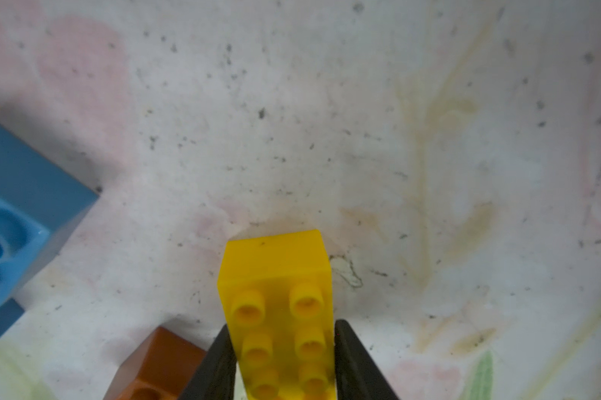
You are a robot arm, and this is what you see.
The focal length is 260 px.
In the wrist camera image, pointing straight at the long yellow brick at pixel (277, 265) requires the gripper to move up.
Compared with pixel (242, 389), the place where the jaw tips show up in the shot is higher.
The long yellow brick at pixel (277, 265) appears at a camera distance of 0.074 m.
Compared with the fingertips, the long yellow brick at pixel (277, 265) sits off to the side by 0.002 m left.
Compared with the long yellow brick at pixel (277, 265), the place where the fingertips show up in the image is lower.
